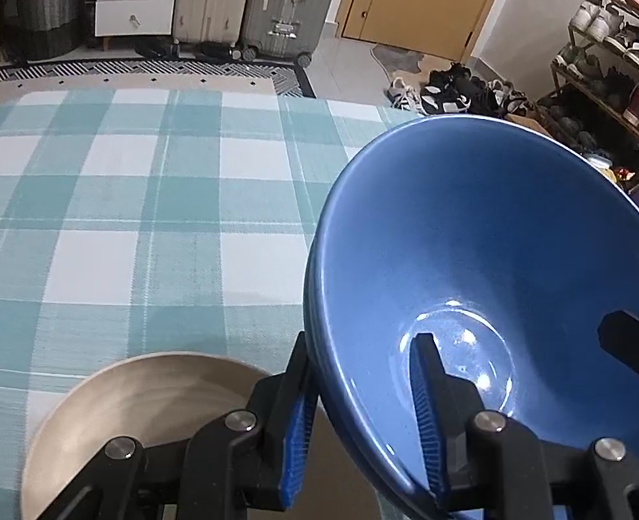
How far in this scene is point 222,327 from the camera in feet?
1.177

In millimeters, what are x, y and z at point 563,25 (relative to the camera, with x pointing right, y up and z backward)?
(1523, 1493, -1882)

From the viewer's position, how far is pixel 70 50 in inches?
61.92

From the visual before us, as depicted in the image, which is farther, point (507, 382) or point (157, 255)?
point (157, 255)

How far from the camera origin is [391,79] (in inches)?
82.09

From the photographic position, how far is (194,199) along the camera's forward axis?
45.0 centimetres

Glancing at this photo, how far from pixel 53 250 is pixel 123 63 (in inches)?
65.57

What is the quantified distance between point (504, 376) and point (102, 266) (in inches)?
13.86

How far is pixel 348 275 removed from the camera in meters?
0.144

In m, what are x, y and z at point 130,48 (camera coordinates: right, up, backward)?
(-0.996, 1.042, -1.671)

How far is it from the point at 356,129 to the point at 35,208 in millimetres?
486

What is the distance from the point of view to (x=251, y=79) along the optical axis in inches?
65.97

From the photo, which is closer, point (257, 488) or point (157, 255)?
point (257, 488)

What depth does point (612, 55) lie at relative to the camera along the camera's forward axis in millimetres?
1518

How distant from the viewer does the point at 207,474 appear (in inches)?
2.67

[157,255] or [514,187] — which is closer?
[514,187]

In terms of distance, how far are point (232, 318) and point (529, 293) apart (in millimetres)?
262

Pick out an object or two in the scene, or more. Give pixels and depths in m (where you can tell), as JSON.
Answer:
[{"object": "checked tablecloth", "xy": [100, 195], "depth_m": 0.406}, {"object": "beige bowl", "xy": [127, 419]}]
